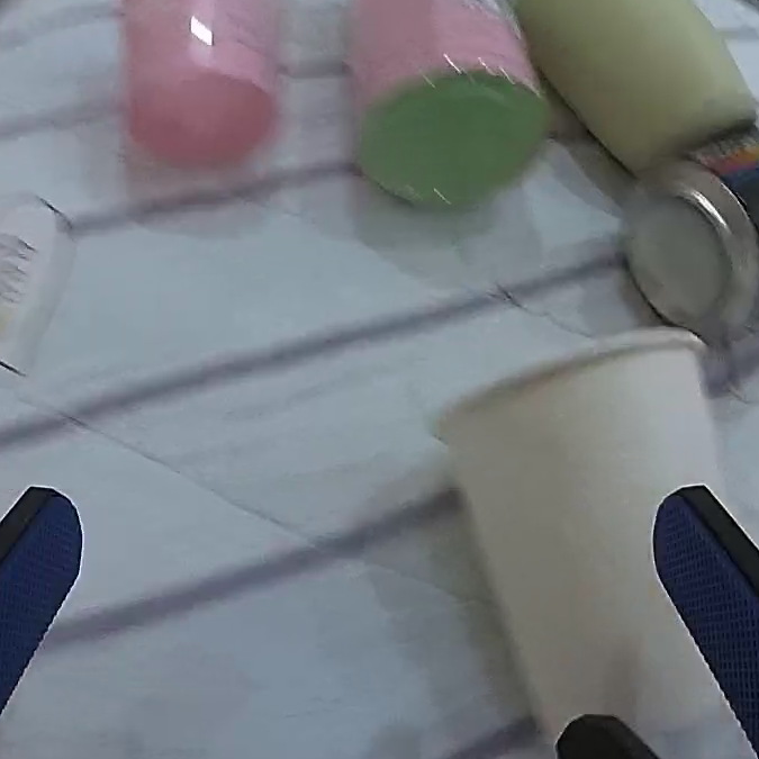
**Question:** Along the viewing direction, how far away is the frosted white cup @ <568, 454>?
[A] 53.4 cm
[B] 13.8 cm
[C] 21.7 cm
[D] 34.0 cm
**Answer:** [B]

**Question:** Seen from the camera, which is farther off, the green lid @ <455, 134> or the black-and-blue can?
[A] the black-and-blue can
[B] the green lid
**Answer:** [B]

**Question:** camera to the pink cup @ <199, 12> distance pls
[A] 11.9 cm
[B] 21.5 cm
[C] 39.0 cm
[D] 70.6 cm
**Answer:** [B]

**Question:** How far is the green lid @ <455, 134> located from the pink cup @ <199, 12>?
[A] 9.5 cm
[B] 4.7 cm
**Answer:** [A]

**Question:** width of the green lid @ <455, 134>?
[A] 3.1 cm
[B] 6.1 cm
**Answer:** [B]

